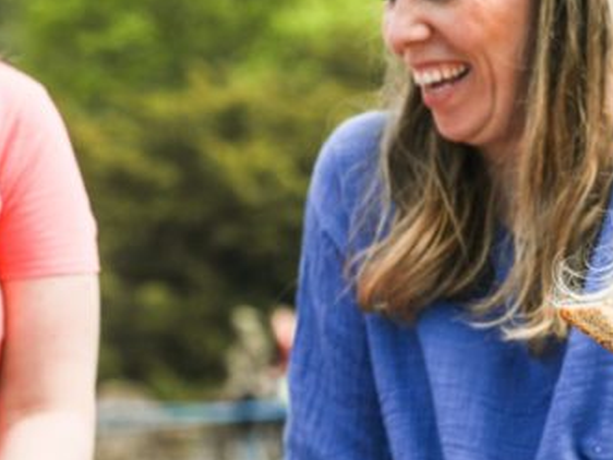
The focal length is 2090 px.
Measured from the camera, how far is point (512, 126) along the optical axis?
429 centimetres

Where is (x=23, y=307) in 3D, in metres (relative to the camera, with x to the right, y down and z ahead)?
(-0.60, 0.16, 4.40)

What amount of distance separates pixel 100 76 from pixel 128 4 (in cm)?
162

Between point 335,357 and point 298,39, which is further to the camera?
point 298,39

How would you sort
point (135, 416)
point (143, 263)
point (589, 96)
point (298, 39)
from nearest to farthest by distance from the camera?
1. point (589, 96)
2. point (135, 416)
3. point (143, 263)
4. point (298, 39)

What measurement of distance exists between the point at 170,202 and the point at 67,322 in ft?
103

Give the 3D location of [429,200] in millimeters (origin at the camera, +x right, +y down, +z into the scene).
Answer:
(251, -60, 4273)

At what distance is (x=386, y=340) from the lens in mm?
4363

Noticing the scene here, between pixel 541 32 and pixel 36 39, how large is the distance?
3999 centimetres

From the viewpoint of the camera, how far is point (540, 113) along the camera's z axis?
13.5 feet

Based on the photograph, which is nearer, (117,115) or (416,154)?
(416,154)

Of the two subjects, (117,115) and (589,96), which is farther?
(117,115)

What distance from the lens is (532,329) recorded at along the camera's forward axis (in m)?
4.02

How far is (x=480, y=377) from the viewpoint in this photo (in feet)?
13.7

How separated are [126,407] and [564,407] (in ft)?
79.8

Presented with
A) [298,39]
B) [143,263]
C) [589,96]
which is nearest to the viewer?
[589,96]

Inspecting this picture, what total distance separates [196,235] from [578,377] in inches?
1267

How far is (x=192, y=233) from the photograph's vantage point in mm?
36101

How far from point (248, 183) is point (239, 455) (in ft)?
26.2

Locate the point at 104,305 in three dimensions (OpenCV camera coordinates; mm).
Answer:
(-3257, 1219, 33607)

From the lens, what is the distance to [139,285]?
3578 centimetres

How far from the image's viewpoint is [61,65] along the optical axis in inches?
1713

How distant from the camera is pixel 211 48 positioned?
43719 millimetres
